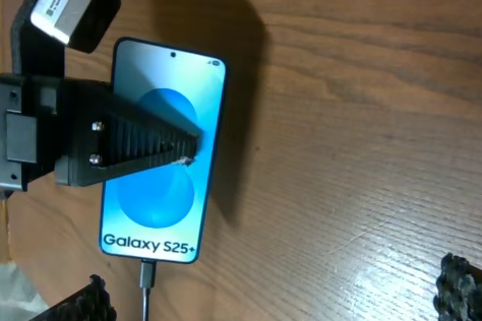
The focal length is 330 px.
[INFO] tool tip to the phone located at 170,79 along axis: 16cm
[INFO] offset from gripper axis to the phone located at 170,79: 6cm left, then 4cm up
